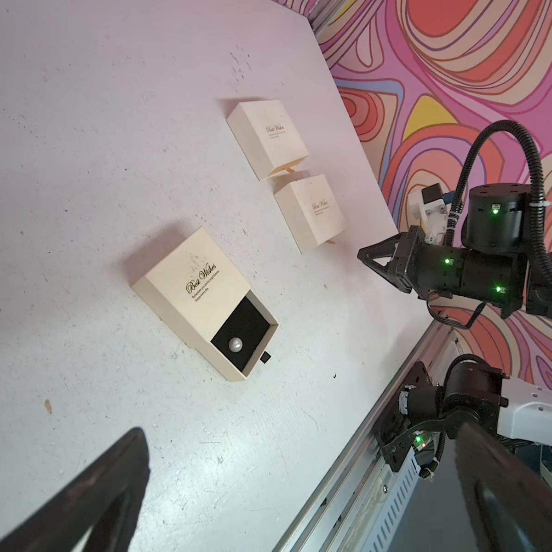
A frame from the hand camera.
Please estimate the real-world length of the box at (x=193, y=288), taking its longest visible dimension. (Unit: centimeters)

Roughly 13 cm

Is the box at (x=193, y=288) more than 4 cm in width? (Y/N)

Y

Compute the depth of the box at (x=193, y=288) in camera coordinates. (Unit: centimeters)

Roughly 29 cm

